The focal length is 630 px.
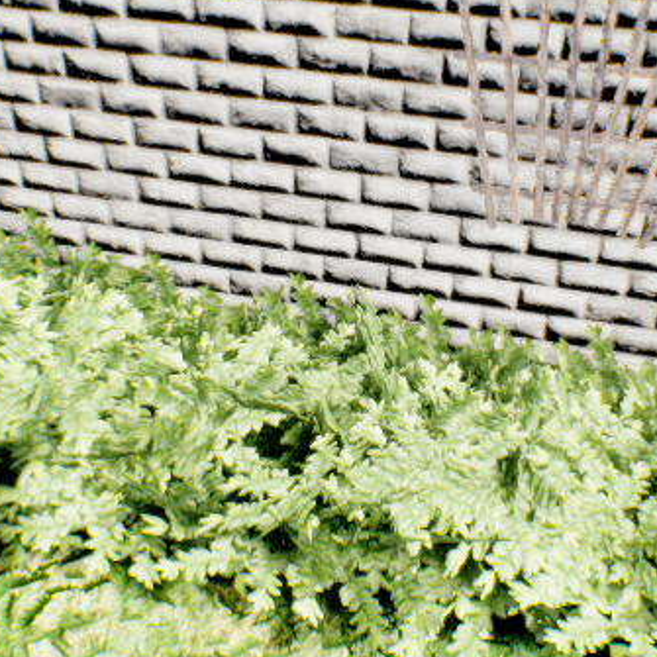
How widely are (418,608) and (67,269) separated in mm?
1638

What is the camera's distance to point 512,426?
192 centimetres

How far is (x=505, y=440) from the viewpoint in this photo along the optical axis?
189 cm

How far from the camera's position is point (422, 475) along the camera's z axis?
194cm

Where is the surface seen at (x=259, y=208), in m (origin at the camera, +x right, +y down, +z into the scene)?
(-0.26, -0.48, 2.43)

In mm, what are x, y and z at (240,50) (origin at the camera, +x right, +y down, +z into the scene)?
(-310, -996, 2146)

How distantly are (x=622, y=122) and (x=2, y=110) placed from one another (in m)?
2.33

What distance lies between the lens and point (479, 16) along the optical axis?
1.90 meters

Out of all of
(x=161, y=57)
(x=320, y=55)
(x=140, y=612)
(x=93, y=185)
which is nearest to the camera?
(x=320, y=55)

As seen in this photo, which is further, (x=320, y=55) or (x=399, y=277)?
(x=399, y=277)

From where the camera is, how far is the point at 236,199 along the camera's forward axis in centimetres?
244

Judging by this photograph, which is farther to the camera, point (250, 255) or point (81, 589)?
point (250, 255)

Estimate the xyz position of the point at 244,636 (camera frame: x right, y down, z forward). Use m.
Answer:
(-0.27, 1.02, 2.34)

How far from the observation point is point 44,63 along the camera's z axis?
92.5 inches

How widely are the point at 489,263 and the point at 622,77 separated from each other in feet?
2.61

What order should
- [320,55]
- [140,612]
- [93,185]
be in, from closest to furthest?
[320,55]
[140,612]
[93,185]

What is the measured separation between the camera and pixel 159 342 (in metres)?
2.15

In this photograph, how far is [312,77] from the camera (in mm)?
2133

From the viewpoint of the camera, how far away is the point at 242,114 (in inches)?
89.1

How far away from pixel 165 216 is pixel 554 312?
1.58 m

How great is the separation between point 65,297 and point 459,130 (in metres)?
1.48

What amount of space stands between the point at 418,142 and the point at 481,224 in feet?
1.26

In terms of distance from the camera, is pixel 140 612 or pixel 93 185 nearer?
pixel 140 612
